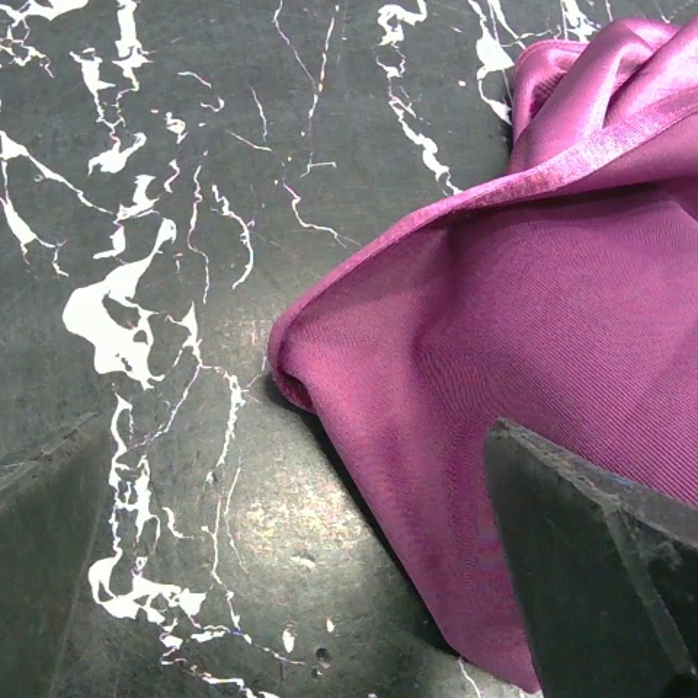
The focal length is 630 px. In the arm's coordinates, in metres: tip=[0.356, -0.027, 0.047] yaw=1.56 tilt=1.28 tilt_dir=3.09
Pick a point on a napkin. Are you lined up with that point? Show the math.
Napkin: at (646, 320)
Where the gripper would land, going straight down: (281, 465)
Gap right in the image ~ 0.070 m
Gap up in the image ~ 0.016 m
Image right, in the arm's axes = (cos(yaw), sin(yaw)) = (cos(1.56), sin(1.56)) = (0.011, 1.000)
Image up, in the arm's axes = (-sin(yaw), cos(yaw)) = (-1.000, 0.011)
Move = gap right * image right + gap up * image up = 0.070 * (0.011, 1.000) + 0.016 * (-1.000, 0.011) = (-0.015, 0.070) m
Goal = tip + move = (0.356, -0.027) + (-0.015, 0.070) = (0.341, 0.043) m
Distance to move = sqrt((-0.015)**2 + 0.070**2) = 0.072 m
Lined up (within 0.02 m)? 0.072 >= 0.02, so no
